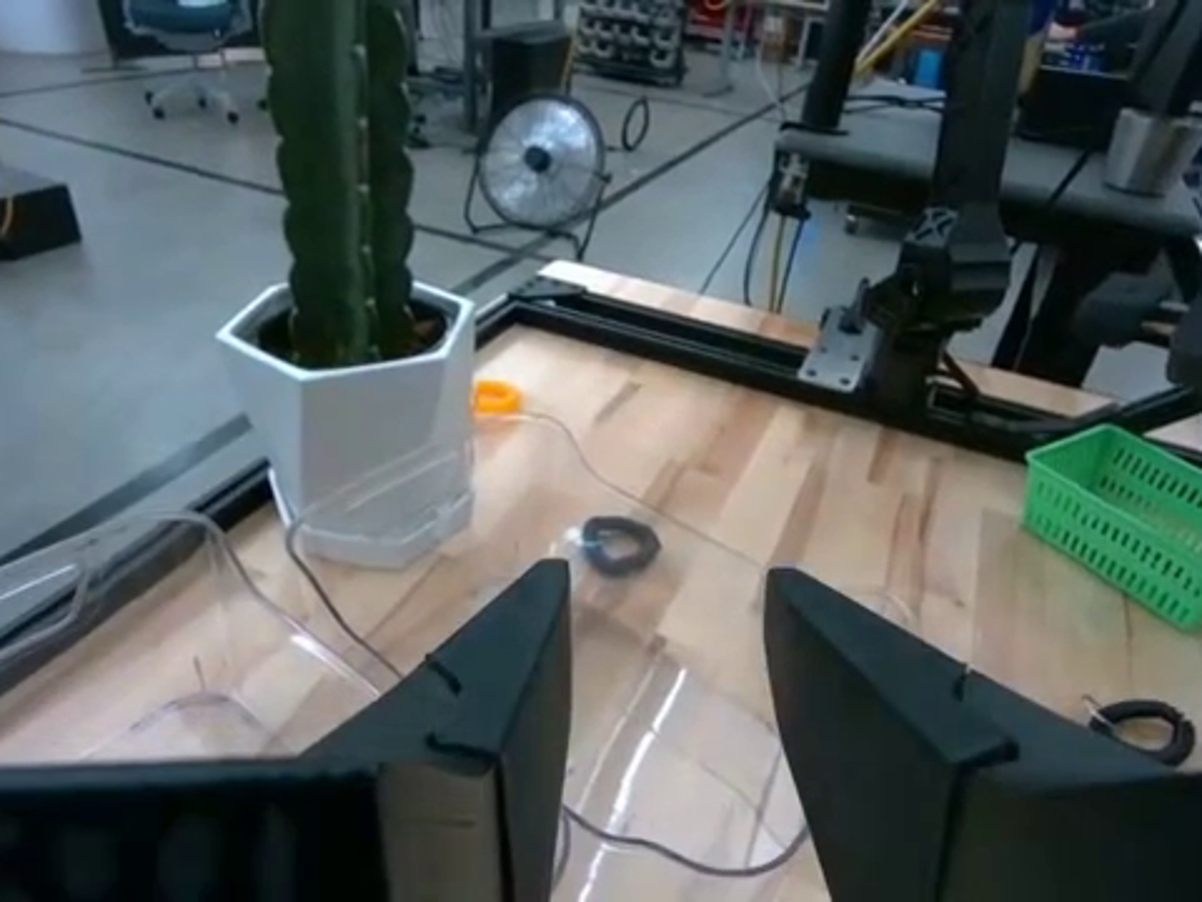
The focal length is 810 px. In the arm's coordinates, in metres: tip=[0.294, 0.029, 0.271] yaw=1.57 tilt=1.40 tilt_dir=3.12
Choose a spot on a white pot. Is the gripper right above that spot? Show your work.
White pot: at (354, 447)
Spot straight below the gripper: below the picture
Offset right in the picture ≈ -0.129 m
Offset up in the picture ≈ 0.305 m
Picture right, in the arm's axes = (cos(yaw), sin(yaw)) = (cos(1.57), sin(1.57)) = (0.001, 1.000)
Picture up, in the arm's axes = (-sin(yaw), cos(yaw)) = (-1.000, 0.001)
Move = offset right × picture right + offset up × picture up = -0.129 × (0.001, 1.000) + 0.305 × (-1.000, 0.001) = (-0.305, -0.129) m
Target = tip + move = (0.294, 0.029) + (-0.305, -0.129) = (-0.011, -0.100) m
Distance to move = √((-0.305)² + (-0.129)²) = 0.331 m
Lined up (within 0.02 m)? 0.331 ≥ 0.02, so no
